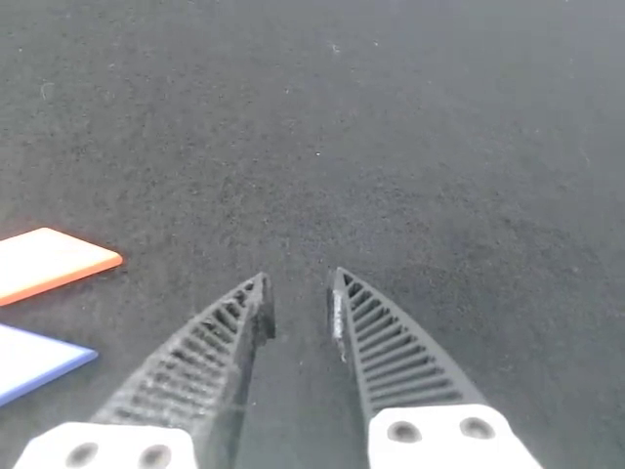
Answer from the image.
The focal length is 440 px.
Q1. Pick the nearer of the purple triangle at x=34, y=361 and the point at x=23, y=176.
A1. The purple triangle at x=34, y=361

